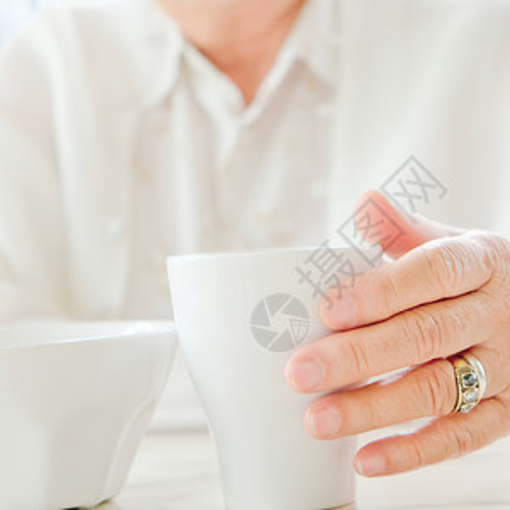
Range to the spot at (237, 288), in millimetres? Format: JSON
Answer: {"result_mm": 468}
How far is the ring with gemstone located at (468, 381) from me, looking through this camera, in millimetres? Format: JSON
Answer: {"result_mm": 521}
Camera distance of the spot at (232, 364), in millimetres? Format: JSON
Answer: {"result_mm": 477}
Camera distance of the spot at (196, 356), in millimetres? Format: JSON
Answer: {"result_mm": 488}
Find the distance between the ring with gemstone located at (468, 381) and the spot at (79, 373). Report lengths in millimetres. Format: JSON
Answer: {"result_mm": 139}
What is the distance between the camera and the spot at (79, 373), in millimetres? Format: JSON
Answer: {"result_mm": 486}
